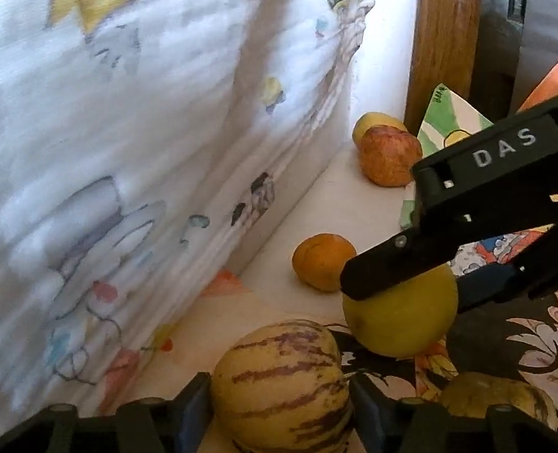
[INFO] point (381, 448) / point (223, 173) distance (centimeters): 11.2
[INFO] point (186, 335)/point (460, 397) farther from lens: point (186, 335)
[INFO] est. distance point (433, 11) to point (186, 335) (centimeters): 45.0
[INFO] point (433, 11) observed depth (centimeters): 42.0
